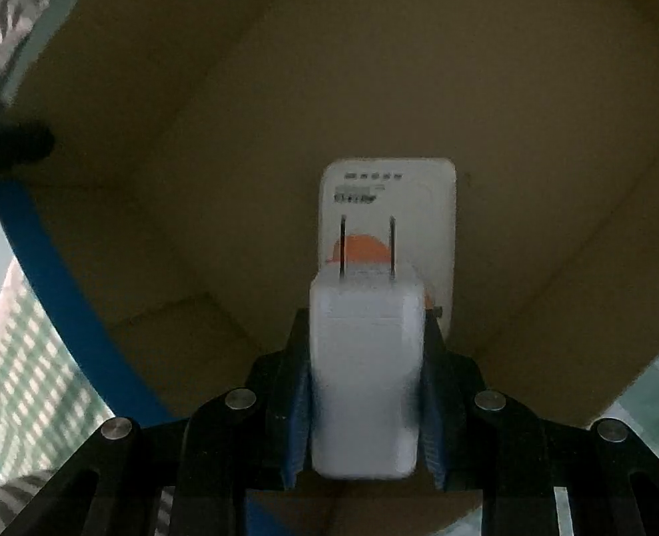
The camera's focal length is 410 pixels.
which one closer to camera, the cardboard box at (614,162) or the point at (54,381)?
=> cardboard box at (614,162)
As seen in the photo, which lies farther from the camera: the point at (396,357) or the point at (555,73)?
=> point at (555,73)
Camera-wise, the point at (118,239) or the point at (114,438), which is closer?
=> point at (114,438)
